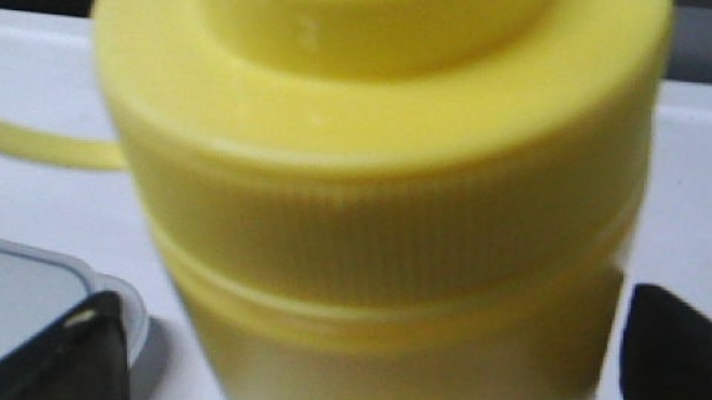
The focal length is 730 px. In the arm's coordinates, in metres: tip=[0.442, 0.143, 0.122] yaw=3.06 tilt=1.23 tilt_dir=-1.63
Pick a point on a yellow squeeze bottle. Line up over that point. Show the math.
Yellow squeeze bottle: at (381, 53)
Going straight down, the gripper lands at: (393, 343)
Error right in the picture ≈ 0.004 m
Error up in the picture ≈ -0.017 m (measured in the arm's xy plane; from this camera angle, the point appears above the landing spot)
Picture right, in the arm's axes = (cos(yaw), sin(yaw)) = (cos(3.06), sin(3.06)) = (-0.997, 0.082)
Picture up, in the arm's axes = (-sin(yaw), cos(yaw)) = (-0.082, -0.997)
Move = error right × picture right + error up × picture up = 0.004 × (-0.997, 0.082) + (-0.017) × (-0.082, -0.997) = (-0.003, 0.017) m
Target = tip + move = (0.442, 0.143) + (-0.003, 0.017) = (0.439, 0.160) m
Length of the move = √((-0.003)² + 0.017²) = 0.017 m
Lined up before moving (within 0.02 m)? 0.017 < 0.02, so yes
